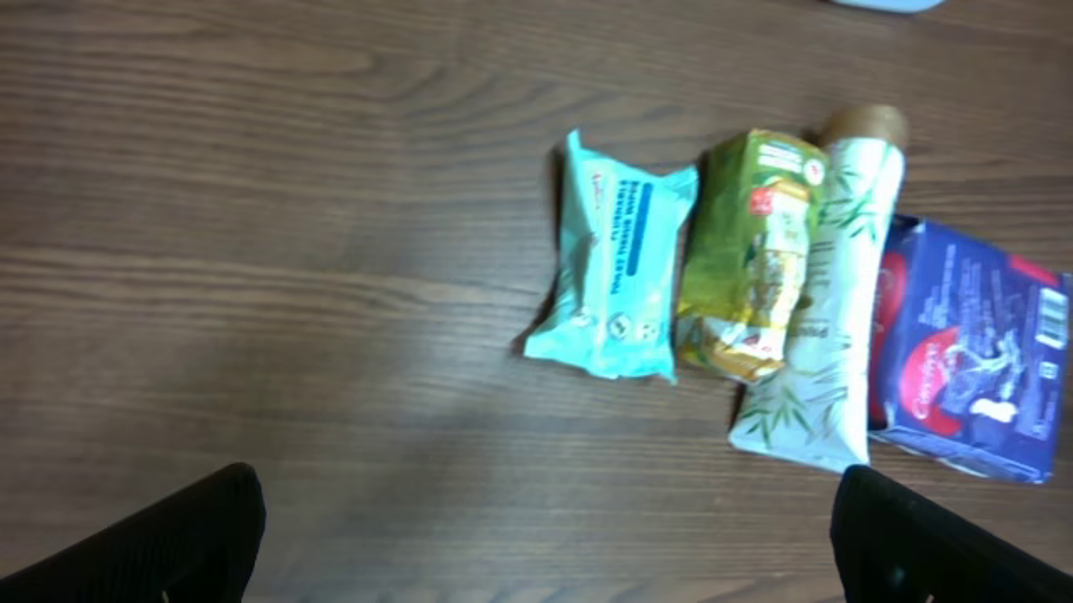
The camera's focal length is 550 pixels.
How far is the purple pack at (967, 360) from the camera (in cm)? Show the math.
Physical size ~ 12.8 cm
Opposite edges: (954, 466), (982, 241)
Size in the image = sqrt((982 - 954)**2 + (466 - 241)**2) = 227 px
Distance = focal length * physical size / size in the image = 550 * 12.8 / 227 = 31.0 cm
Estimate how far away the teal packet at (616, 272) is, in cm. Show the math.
Physical size ~ 11.1 cm
Opposite edges: (596, 376), (638, 169)
Size in the image = sqrt((638 - 596)**2 + (376 - 169)**2) = 211 px
Distance = focal length * physical size / size in the image = 550 * 11.1 / 211 = 28.9 cm
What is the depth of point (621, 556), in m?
0.302
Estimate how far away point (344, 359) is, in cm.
28.1
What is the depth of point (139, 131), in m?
0.270
